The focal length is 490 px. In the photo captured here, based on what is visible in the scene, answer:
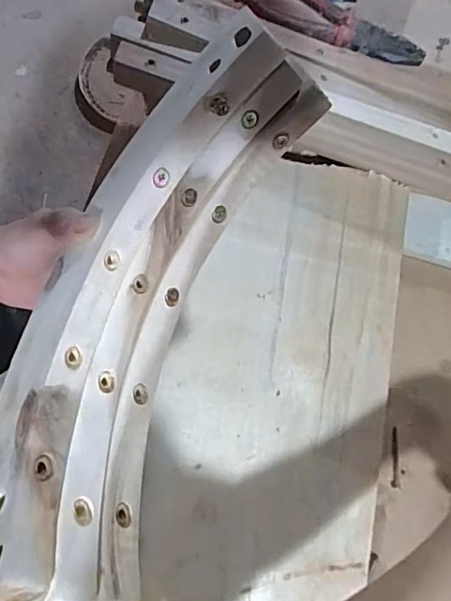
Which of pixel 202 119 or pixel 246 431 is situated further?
pixel 246 431

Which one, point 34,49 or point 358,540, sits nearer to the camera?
point 358,540

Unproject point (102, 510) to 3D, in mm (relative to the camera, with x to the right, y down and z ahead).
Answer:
(-52, 85, 213)

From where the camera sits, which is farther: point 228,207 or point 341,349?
point 341,349

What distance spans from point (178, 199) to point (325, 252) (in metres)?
0.224

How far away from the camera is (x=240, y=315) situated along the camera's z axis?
42.2cm

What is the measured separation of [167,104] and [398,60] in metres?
0.299

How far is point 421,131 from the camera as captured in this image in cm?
44.0

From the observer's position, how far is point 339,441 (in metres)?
0.434

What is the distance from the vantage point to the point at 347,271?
449mm

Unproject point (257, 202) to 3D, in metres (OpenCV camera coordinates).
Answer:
(0.026, -0.087, 0.424)

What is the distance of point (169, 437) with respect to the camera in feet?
1.304

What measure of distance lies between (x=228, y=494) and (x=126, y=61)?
360 mm

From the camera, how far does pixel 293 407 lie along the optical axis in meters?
0.426

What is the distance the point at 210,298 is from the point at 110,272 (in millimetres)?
183

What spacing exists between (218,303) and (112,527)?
22.7 cm

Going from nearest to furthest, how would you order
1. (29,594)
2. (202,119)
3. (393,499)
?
(29,594), (202,119), (393,499)

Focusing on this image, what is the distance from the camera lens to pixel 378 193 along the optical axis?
460 millimetres

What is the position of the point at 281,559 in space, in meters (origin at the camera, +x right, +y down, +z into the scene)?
(0.039, 0.195, 0.418)

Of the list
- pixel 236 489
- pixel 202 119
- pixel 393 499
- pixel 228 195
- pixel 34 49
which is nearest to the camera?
pixel 202 119

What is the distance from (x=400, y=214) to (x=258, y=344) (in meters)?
0.181

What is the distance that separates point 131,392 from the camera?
241 mm

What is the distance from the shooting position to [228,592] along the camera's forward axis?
1.331ft
